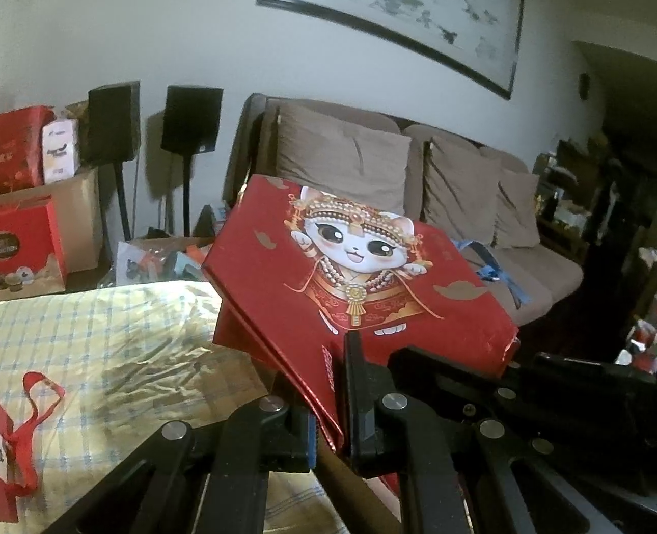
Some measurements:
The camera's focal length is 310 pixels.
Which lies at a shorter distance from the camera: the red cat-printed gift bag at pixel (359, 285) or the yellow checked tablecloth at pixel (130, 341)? The red cat-printed gift bag.
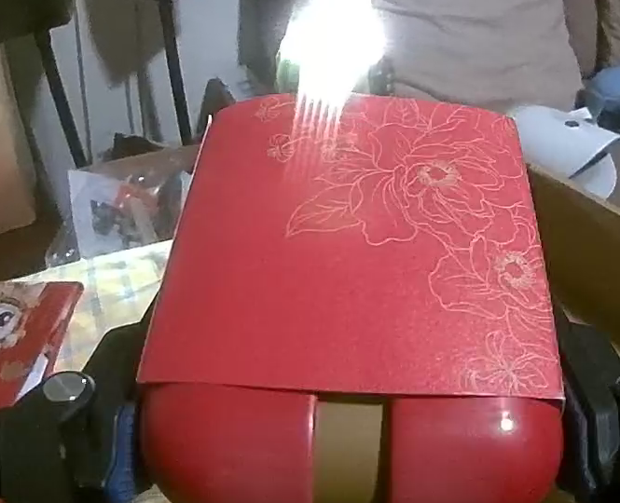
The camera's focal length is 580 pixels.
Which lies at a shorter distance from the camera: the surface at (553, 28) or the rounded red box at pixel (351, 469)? The rounded red box at pixel (351, 469).
